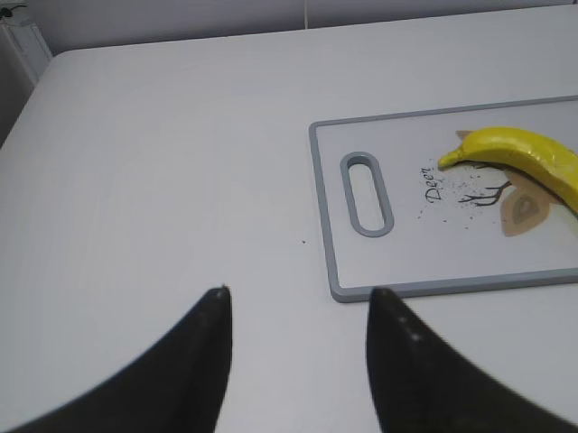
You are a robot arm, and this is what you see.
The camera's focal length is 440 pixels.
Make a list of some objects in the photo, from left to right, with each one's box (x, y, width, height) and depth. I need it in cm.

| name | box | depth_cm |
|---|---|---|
| white cutting board | [310, 97, 268, 204] | 40.0 |
| yellow banana | [438, 127, 140, 85] | 40.5 |

